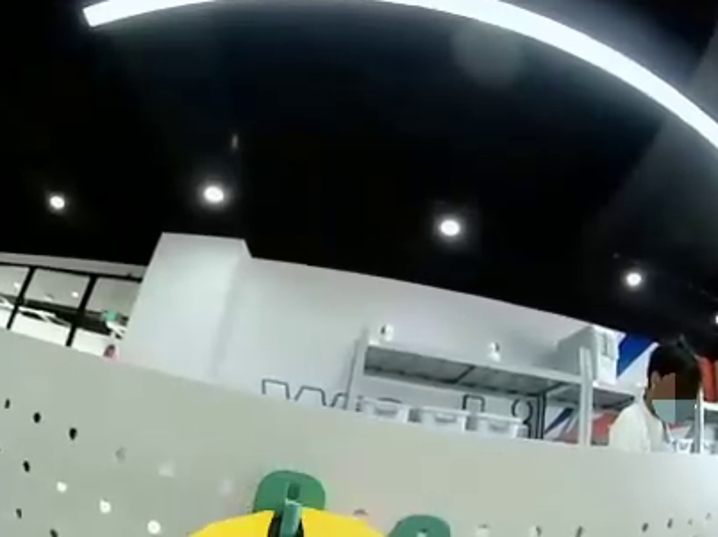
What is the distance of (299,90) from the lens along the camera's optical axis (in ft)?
6.74

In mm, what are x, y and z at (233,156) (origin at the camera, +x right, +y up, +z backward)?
(-834, 810, -2451)

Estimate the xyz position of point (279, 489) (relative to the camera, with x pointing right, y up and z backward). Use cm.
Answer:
(-2.5, -7.6, -11.2)

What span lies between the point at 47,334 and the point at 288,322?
105.71 inches

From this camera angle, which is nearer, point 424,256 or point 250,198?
point 250,198

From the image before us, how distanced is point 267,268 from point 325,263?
19.51 inches

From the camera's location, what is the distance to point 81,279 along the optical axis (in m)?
3.23

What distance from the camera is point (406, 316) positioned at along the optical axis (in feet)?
9.23

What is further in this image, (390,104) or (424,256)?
(424,256)

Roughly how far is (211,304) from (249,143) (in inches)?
45.24

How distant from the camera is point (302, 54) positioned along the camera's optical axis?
1863 mm

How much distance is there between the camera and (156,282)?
8.261ft

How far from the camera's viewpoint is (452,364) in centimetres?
217.2

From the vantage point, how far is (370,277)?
297.2cm

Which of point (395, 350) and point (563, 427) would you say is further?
point (563, 427)

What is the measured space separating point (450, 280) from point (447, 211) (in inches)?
27.60

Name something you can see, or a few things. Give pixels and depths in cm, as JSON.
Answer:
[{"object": "white pegboard", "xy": [29, 484], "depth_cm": 10.1}, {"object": "green hook", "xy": [288, 498], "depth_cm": 11.1}]

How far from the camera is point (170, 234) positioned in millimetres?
2760
